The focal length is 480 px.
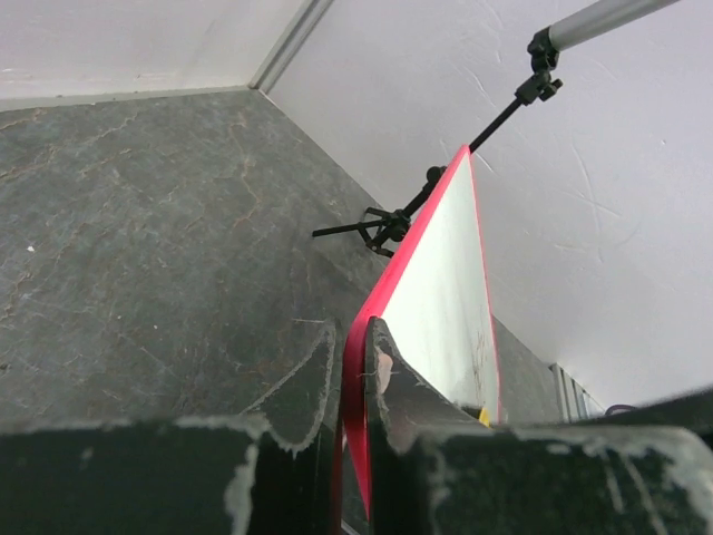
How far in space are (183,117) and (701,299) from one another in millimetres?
816

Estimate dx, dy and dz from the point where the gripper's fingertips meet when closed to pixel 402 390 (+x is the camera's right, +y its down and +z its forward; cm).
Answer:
(0.9, 0.4, -6.0)

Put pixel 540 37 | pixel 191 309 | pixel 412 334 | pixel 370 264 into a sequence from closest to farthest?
pixel 412 334
pixel 191 309
pixel 540 37
pixel 370 264

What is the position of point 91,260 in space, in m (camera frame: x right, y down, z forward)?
(-0.194, -0.005, 0.353)

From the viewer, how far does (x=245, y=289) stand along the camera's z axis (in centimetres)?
44.5

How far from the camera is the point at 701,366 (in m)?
0.798

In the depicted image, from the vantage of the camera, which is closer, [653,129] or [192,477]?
[192,477]

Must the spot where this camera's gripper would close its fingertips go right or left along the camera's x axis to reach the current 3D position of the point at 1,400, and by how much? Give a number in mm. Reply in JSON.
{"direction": "left", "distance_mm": 189}

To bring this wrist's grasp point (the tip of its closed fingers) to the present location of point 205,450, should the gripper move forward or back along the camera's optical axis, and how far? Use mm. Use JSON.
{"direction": "back", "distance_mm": 116}

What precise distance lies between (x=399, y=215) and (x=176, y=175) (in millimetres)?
279

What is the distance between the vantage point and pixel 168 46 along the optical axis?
558 millimetres

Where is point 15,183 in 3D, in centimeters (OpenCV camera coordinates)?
(-25.1, -6.2, 35.3)

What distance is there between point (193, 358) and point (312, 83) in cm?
59.6

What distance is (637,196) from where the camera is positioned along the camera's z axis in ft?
2.409

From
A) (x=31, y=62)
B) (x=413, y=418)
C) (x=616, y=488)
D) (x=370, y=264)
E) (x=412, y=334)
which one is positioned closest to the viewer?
(x=616, y=488)

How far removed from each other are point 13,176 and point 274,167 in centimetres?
32.9

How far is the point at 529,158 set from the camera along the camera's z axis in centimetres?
76.0

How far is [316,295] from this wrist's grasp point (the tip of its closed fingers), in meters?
0.366

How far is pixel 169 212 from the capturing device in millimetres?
446

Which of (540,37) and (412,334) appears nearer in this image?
(412,334)

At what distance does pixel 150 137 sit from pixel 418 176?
44.9 cm

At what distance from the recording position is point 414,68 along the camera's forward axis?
30.01 inches

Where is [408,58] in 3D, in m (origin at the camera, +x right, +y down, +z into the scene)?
(0.082, -0.331, 0.760)

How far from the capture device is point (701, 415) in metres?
0.214

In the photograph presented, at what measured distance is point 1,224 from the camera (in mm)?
324

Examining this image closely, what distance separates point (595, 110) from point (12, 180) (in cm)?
72.6

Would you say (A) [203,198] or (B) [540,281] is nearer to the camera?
(A) [203,198]
